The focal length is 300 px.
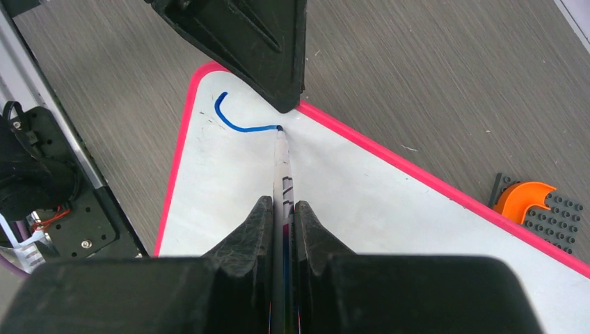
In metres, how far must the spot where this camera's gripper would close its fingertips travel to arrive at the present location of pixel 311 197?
0.06

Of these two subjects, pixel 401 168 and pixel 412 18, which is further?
pixel 412 18

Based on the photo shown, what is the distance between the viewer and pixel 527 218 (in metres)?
0.41

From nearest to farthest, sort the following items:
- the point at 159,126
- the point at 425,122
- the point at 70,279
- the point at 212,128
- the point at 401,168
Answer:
the point at 70,279 → the point at 401,168 → the point at 212,128 → the point at 159,126 → the point at 425,122

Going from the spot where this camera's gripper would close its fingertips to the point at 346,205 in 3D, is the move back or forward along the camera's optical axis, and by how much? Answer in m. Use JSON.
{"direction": "forward", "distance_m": 0.050}

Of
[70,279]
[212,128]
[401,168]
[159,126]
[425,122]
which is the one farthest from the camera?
[425,122]

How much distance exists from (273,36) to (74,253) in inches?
15.15

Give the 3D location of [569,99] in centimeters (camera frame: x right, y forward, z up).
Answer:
(42.0, 44.9, 10.7)

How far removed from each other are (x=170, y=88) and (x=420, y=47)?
0.36 metres

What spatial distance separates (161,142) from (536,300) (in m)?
0.41

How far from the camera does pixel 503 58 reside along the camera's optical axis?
0.45 metres

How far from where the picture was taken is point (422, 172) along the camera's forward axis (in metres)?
0.17

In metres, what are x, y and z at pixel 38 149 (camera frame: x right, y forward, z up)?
(-0.321, 0.378, 0.028)

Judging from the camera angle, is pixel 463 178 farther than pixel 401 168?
Yes

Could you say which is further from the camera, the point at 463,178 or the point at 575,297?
the point at 463,178

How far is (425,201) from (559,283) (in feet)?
0.32

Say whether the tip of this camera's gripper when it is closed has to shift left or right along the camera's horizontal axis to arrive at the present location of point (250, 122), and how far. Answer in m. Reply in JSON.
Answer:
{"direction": "left", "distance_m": 0.022}

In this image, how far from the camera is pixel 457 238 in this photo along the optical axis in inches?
7.36

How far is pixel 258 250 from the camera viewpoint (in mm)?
84

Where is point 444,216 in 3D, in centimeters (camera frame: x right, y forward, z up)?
(9.3, 18.1, -2.7)

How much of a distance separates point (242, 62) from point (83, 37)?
1.277 ft

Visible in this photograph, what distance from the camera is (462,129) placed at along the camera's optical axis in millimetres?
433

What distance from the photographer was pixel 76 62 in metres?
0.40

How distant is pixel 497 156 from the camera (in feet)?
1.42

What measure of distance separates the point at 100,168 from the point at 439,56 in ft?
1.64

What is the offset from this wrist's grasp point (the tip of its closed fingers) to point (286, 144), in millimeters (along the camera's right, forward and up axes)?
(0, 19, 33)

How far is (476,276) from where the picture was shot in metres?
0.03
